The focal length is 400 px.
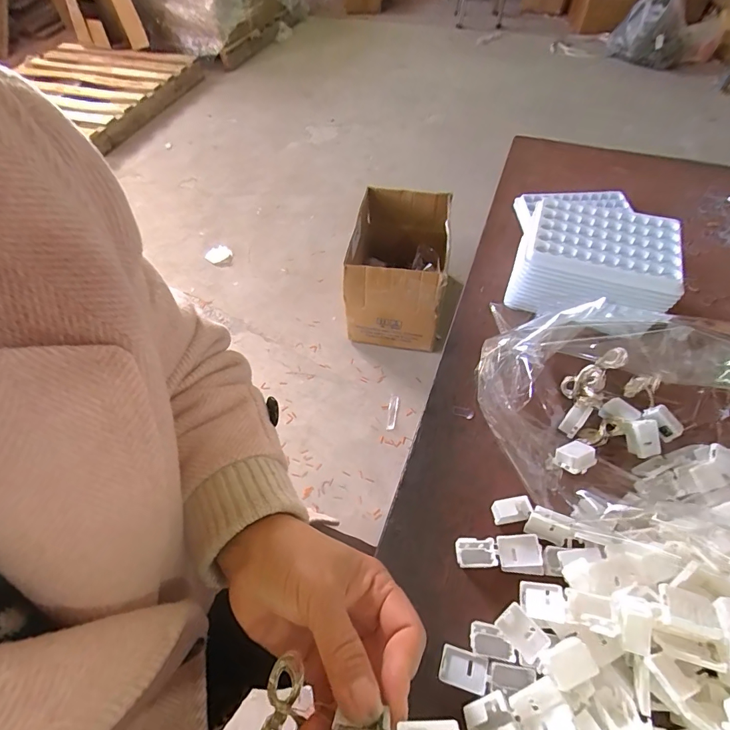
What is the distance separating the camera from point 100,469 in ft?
0.65

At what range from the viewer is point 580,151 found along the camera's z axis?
0.56 meters

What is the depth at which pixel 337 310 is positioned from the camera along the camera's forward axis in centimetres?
138.8

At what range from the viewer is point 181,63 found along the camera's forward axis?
88.87 inches

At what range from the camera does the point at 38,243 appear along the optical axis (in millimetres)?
183

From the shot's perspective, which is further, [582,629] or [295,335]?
[295,335]

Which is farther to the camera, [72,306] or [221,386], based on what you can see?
[221,386]

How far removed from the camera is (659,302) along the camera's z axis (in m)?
0.35

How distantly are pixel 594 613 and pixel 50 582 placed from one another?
0.28m

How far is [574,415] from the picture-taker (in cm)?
32.8

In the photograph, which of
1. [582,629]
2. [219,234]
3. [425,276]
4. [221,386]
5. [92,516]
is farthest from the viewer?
[219,234]

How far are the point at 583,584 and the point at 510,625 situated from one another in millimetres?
51

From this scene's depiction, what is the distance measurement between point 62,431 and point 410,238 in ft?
4.21

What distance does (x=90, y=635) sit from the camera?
0.18 meters

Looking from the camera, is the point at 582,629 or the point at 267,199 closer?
the point at 582,629

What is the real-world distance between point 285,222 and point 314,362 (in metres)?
0.73

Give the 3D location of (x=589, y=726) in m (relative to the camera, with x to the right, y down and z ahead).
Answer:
(0.120, 0.193, 0.216)

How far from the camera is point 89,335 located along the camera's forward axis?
0.662 feet

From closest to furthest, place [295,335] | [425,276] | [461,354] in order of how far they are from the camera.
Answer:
[461,354] < [425,276] < [295,335]

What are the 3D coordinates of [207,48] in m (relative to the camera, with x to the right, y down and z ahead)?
(-0.871, -1.754, 2.237)

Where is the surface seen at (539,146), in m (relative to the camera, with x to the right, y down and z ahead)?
(0.253, -0.317, 0.586)

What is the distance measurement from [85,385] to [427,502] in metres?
0.24

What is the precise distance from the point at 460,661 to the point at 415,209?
122.4 cm
